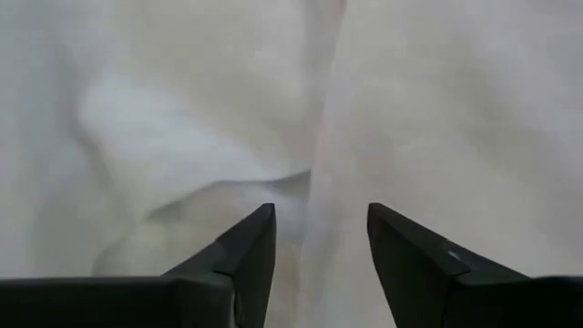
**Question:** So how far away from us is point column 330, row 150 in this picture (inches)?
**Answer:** It's 6.0 in away.

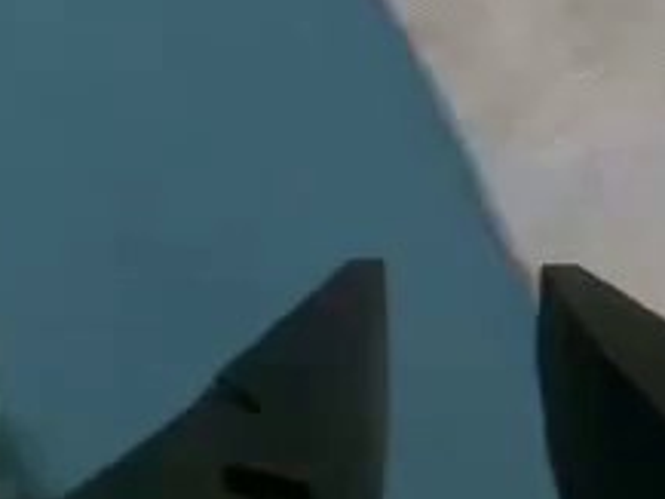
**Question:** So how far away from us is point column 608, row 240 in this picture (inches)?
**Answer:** It's 8.9 in away.

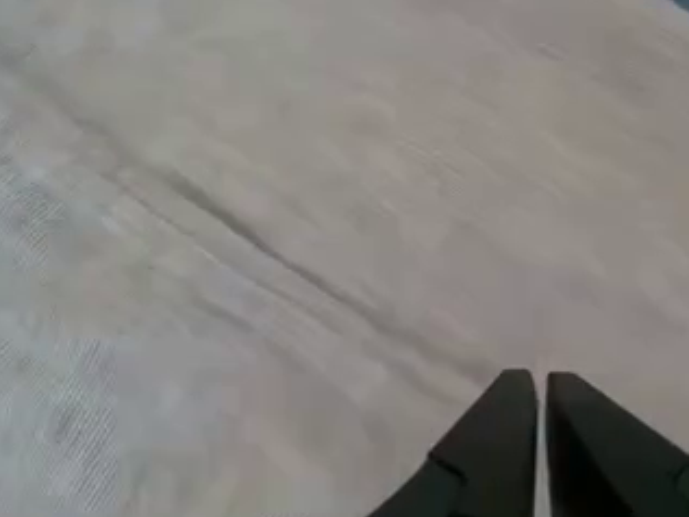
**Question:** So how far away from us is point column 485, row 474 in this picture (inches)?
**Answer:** It's 2.7 in away.

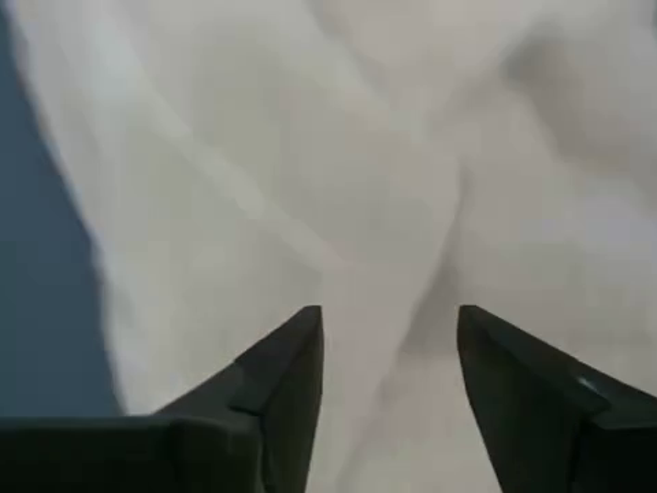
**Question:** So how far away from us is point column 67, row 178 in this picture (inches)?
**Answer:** It's 8.2 in away.

